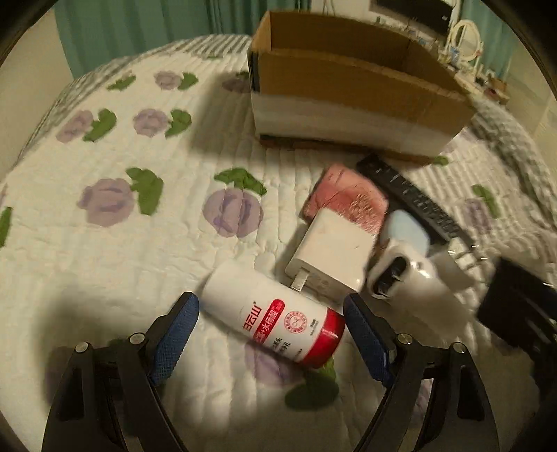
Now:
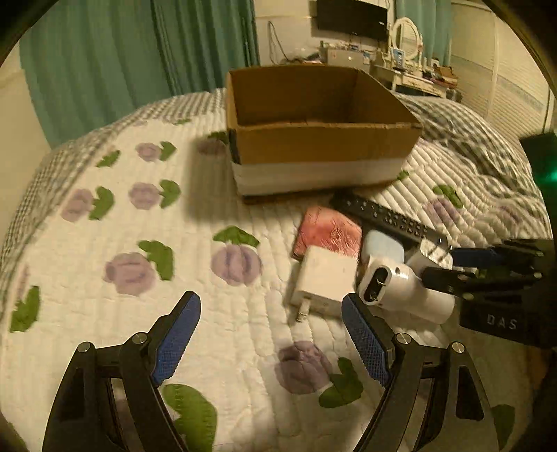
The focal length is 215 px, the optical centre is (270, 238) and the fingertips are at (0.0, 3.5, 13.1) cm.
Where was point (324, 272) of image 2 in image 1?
[333, 244]
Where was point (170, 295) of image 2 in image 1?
[145, 233]
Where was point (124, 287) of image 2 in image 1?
[95, 216]
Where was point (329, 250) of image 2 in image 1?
[345, 219]
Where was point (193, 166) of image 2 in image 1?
[212, 99]
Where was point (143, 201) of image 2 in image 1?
[148, 127]
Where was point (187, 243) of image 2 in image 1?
[183, 177]
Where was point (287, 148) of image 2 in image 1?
[320, 84]
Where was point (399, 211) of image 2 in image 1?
[431, 196]
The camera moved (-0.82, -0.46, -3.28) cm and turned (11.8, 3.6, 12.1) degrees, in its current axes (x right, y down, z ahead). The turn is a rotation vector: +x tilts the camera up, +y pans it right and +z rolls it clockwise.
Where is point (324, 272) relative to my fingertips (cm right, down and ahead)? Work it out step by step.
Same point in image 1: (333, 244)
Lens distortion: small
Without the rotation = (333, 244) rotated by (-11.8, -3.6, -12.1) degrees = (324, 276)
Shift in y = 276 - 272 = 4 px, too small to triangulate
Depth by eye ~ 17.1 cm
Right of the camera ~ 4.4 cm
Down from the camera ~ 2.9 cm
Offset = (right, down, depth) - fingertips = (4.4, 2.9, 17.1) - (0.0, 3.5, 13.1) = (4.4, -0.6, 4.0) cm
Between the fingers? no
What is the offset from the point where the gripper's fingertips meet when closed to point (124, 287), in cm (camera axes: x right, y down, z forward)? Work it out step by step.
Same point in image 1: (95, 216)
Lens distortion: too large to triangulate
Depth by eye ~ 12.3 cm
Right of the camera ~ -10.3 cm
Down from the camera ~ 3.5 cm
Offset = (right, down, depth) - fingertips = (-10.3, 3.5, 12.3) - (0.0, 3.5, 13.1) = (-10.3, 0.0, -0.8) cm
Between the fingers? no
